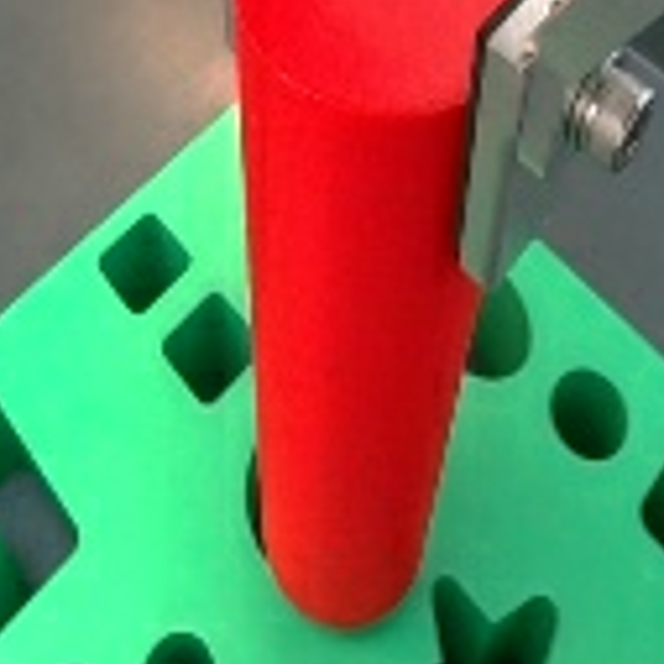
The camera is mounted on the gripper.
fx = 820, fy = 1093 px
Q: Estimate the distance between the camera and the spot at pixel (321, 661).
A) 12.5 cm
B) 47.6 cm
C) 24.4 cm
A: C) 24.4 cm
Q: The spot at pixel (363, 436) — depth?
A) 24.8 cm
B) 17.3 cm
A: B) 17.3 cm
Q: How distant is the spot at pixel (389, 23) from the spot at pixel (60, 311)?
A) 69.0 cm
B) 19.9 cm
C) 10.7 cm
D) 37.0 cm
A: B) 19.9 cm
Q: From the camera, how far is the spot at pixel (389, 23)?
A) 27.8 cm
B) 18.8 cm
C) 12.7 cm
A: C) 12.7 cm
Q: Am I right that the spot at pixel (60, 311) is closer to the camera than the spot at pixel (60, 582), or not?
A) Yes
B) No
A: B) No
